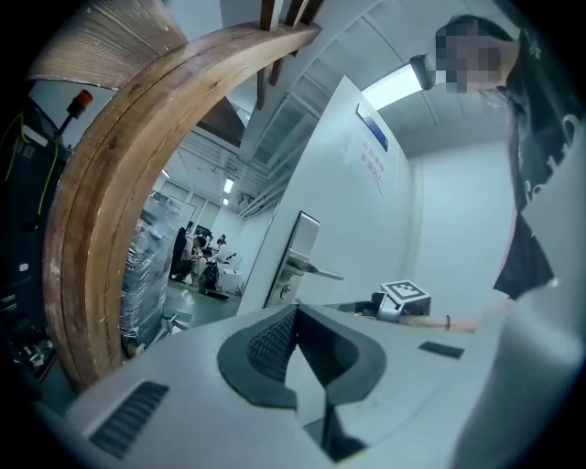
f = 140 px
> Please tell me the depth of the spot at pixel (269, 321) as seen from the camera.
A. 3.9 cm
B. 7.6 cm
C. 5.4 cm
B
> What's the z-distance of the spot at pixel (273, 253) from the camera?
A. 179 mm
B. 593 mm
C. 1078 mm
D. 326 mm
D
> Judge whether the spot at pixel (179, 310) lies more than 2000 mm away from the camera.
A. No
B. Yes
A
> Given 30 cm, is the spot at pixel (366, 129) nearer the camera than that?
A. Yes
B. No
B
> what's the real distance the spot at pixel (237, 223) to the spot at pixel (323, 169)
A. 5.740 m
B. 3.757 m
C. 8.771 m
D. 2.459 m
B
